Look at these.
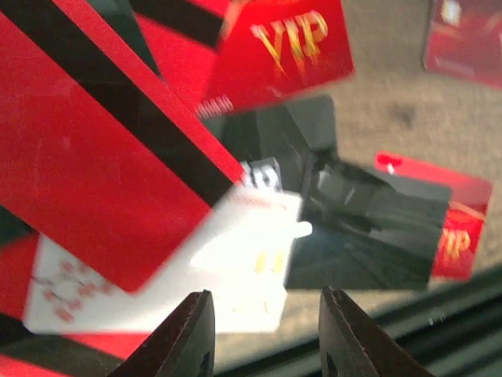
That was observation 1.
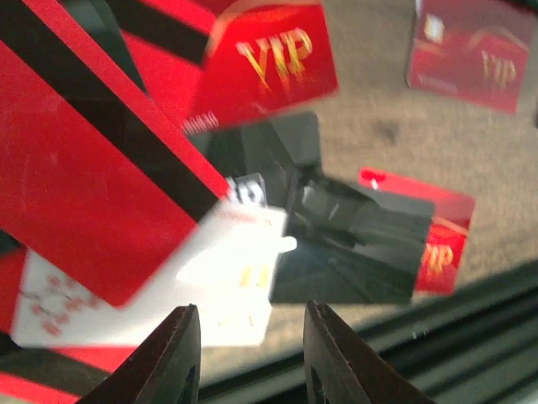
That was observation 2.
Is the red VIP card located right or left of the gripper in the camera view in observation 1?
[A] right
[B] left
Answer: A
